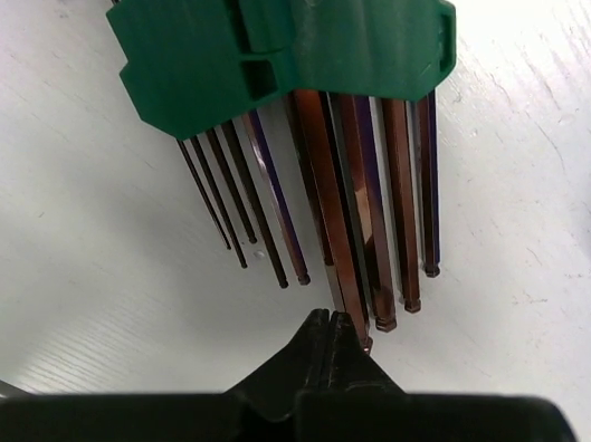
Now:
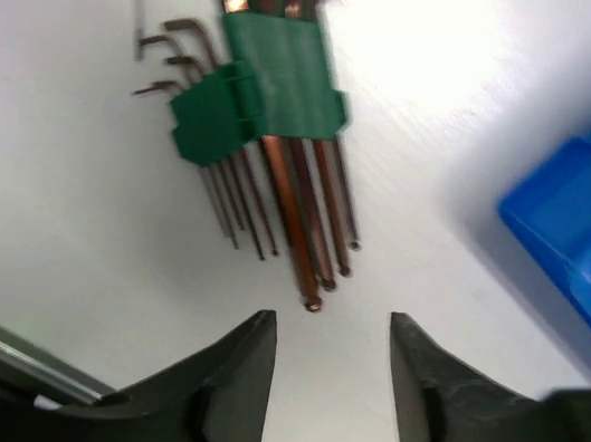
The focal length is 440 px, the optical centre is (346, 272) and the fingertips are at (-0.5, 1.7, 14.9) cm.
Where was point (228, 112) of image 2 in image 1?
[223, 40]
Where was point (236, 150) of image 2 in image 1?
[241, 113]
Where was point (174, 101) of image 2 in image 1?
[116, 11]
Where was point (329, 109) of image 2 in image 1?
[420, 42]
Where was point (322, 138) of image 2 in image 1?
[401, 98]
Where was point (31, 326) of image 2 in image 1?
out of view
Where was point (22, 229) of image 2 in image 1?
out of view
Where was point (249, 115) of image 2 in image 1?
[266, 49]
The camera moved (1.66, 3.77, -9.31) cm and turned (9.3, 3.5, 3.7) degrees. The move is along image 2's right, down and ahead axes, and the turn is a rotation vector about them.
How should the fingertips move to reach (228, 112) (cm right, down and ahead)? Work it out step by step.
In image 1: (223, 40)
Lens distortion: small
With the camera's turn undone = (223, 40) rotated by (-9.3, -3.5, -3.7) degrees = (191, 130)
Shift in x = 191 - 228 = -37 px
Pixels from centre = 191 - 346 = -155 px
Depth = (focal length * move right - pixels from centre * move ahead) / shift = (440 * 1.66 - (-155) * (-9.31)) / (-37) = (730.4 - 1443.05) / (-37) = -712.65 / (-37) = 19.3 cm
Right of the camera = (x - centre x) * depth / focal length = (228 - 346) * 19.3 / 440 = -5.2 cm
Down from the camera = (y - centre y) * depth / focal length = (112 - 272) * 19.3 / 440 = -7.0 cm
From the fingertips = (right, down, depth) - fingertips = (-5.2, -7.0, 19.3) - (-0.5, 1.7, 14.9) = (-4.7, -8.7, 4.4) cm
Would closing now pinch that exact spot? no
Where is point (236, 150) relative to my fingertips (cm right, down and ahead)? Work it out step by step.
In image 1: (241, 113)
Lens distortion: small
With the camera's turn undone = (241, 113) rotated by (-9.3, -3.5, -3.7) degrees = (210, 196)
Shift in y = 196 - 150 = 46 px
Pixels from centre = 196 - 272 = -76 px
Depth = (focal length * move down - pixels from centre * move ahead) / shift = (440 * 3.77 - (-76) * (-9.31)) / 46 = (1658.8 - 707.56) / 46 = 951.24 / 46 = 20.7 cm
Right of the camera = (x - centre x) * depth / focal length = (236 - 346) * 20.7 / 440 = -5.2 cm
Down from the camera = (y - centre y) * depth / focal length = (150 - 272) * 20.7 / 440 = -5.7 cm
From the fingertips = (right, down, depth) - fingertips = (-5.2, -5.7, 20.7) - (-0.5, 1.7, 14.9) = (-4.7, -7.4, 5.8) cm
Would closing now pinch that exact spot? no
